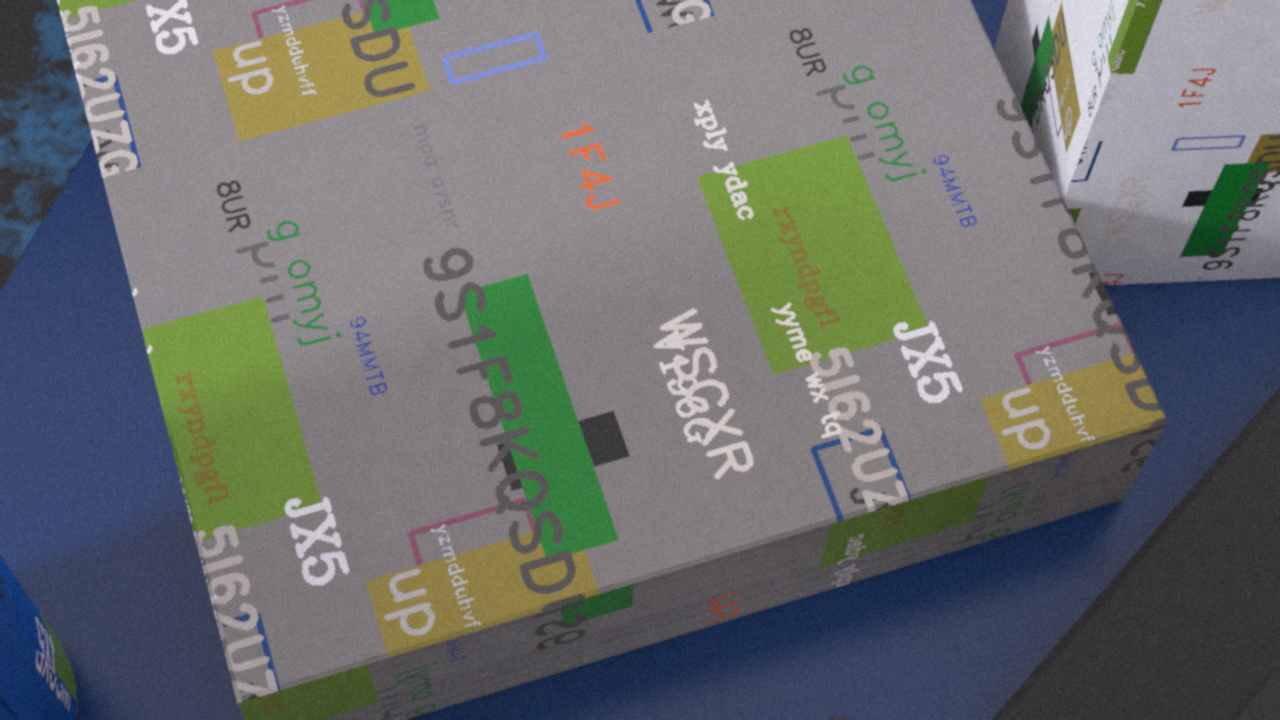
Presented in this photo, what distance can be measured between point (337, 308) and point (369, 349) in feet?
0.037

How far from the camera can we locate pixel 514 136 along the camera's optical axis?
0.466 meters

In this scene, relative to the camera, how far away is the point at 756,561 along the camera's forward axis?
436 mm

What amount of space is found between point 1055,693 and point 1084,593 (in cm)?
3.0

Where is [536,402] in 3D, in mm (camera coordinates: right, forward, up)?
(-20, 440, -8)

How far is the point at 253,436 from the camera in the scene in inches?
17.15

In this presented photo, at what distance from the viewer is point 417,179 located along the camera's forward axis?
1.513ft

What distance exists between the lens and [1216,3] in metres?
0.401

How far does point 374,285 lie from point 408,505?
4.9cm

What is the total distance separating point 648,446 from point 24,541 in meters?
0.137

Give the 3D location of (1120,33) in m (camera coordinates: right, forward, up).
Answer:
(0.089, 0.412, 0.060)

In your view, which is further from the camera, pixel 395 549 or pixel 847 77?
pixel 847 77

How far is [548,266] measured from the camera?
0.453 meters

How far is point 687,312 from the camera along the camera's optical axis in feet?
1.472

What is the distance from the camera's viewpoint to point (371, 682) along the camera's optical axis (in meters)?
0.427

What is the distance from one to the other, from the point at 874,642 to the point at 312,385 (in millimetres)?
127

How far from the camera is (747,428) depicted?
0.438m

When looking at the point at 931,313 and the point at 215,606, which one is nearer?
the point at 215,606

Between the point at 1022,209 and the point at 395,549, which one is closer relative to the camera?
the point at 395,549

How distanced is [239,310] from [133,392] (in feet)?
0.167

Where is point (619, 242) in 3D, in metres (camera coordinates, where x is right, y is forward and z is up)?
(-0.004, 0.456, 0.024)
